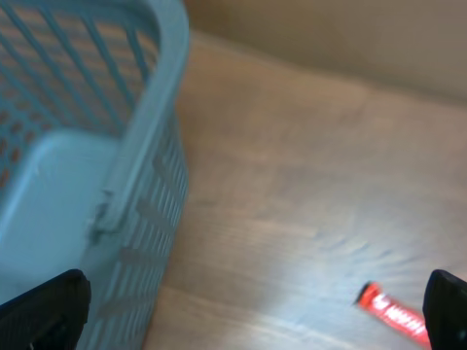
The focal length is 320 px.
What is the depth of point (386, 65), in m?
0.48
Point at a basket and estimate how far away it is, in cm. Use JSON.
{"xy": [63, 175], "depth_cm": 43.5}
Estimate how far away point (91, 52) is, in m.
0.30
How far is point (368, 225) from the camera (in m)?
0.44
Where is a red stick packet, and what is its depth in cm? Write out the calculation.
Location: (403, 319)
Opposite edges: (391, 326), (404, 306)
Apparent size = √((404 - 391)² + (326 - 306)²) = 24 px
Physical size ≈ 2.9 cm
Distance from the camera = focal length · physical size / apparent size = 320 · 2.9 / 24 = 38.7 cm
